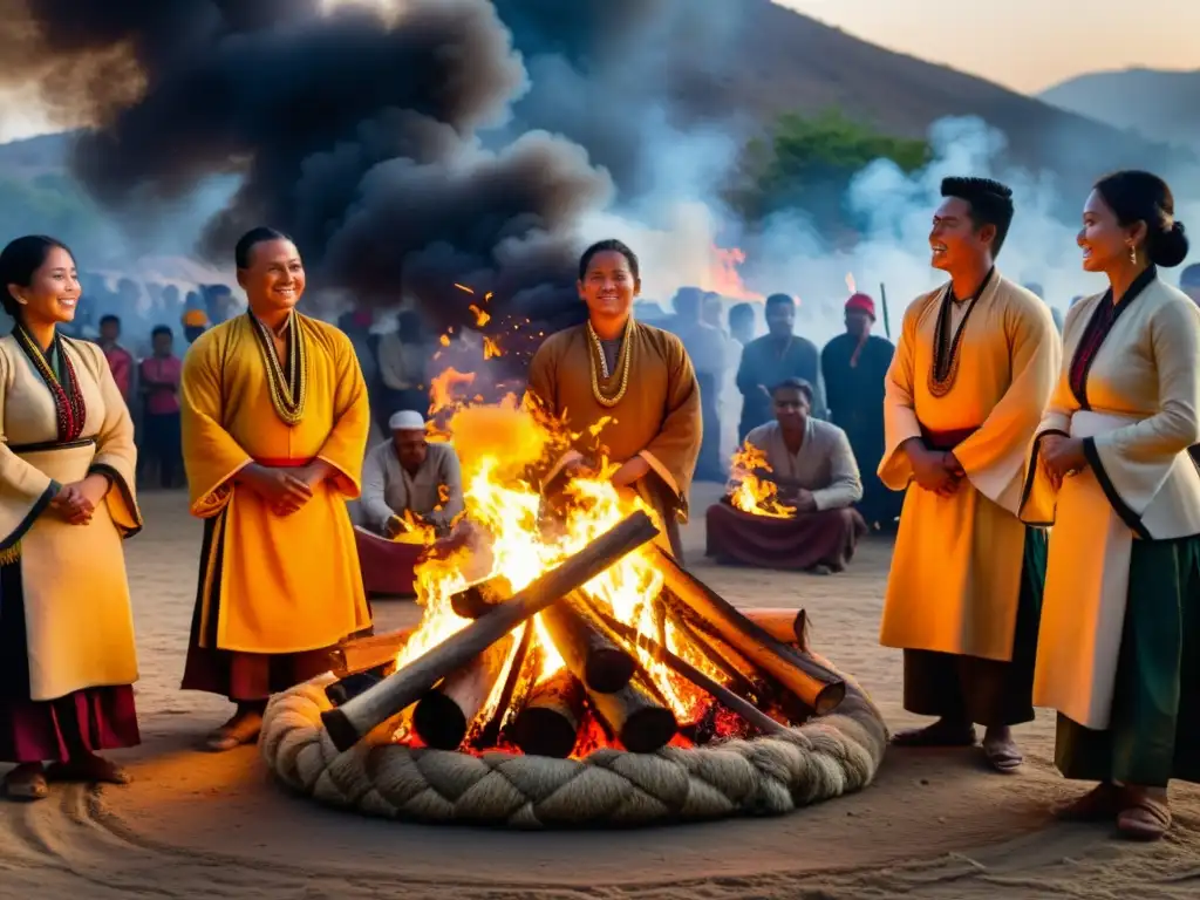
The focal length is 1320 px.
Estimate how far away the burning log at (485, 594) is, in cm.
478.1
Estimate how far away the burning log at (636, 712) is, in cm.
438.3
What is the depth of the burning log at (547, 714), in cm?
452.0
